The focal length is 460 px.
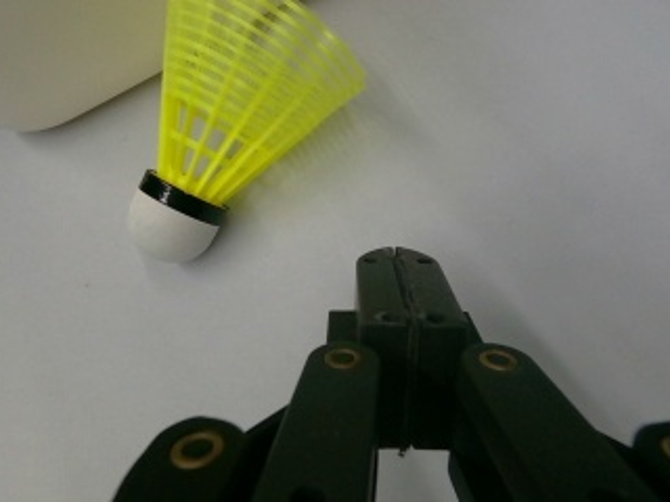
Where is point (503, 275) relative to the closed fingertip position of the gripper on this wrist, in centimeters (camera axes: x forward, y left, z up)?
(2.1, -3.8, -0.1)

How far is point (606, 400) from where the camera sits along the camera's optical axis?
0.383 feet

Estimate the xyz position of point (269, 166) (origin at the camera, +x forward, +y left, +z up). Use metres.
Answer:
(0.163, 0.023, 0.030)

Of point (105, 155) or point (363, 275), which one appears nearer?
point (363, 275)

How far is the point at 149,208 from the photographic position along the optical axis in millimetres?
140

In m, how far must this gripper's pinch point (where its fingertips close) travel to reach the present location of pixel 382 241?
0.034

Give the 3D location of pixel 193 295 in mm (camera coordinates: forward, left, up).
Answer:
(150, 46, -15)

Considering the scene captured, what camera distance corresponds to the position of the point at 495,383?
0.064 metres

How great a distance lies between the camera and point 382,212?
5.84 inches

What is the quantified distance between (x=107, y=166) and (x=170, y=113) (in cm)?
5.4

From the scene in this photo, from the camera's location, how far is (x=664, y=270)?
12.5cm

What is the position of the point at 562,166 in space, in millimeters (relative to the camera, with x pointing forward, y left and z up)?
(143, -72, 27)

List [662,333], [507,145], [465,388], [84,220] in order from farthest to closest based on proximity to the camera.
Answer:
[84,220] → [507,145] → [662,333] → [465,388]

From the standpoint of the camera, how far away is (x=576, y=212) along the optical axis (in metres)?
0.136

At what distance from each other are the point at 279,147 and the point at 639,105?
119 mm

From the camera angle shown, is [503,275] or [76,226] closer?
[503,275]

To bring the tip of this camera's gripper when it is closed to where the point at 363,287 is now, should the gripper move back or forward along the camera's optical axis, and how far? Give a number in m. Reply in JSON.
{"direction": "back", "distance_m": 0.024}

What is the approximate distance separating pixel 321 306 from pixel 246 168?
51mm

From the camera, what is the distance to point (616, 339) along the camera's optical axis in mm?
121

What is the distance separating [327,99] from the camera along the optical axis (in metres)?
0.148

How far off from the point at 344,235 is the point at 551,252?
6.3 cm

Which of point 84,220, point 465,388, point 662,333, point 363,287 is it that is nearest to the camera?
point 465,388

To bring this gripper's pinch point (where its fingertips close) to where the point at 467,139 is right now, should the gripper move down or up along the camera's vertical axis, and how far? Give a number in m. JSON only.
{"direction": "up", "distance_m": 0.044}

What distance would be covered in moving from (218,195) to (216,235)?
0.016 meters

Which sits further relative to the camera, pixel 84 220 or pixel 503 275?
pixel 84 220

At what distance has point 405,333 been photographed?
0.075m
